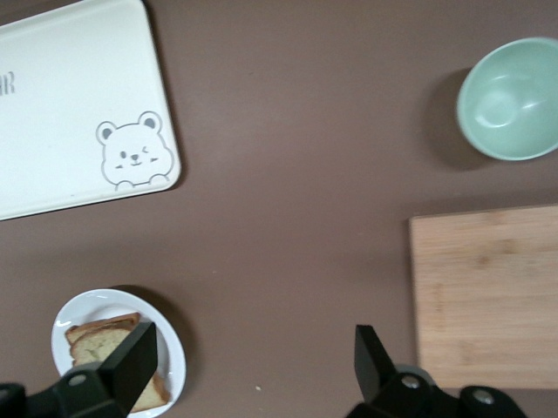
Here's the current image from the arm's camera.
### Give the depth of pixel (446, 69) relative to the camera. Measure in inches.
Around 15.6 inches.

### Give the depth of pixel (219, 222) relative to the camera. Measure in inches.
Around 19.0 inches.

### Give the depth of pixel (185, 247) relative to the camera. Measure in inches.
Around 19.6 inches.

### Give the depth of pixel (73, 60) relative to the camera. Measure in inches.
Around 18.8 inches.

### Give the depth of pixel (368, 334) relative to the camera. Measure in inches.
Around 5.3 inches.

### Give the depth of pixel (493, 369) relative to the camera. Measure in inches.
Around 17.1 inches.

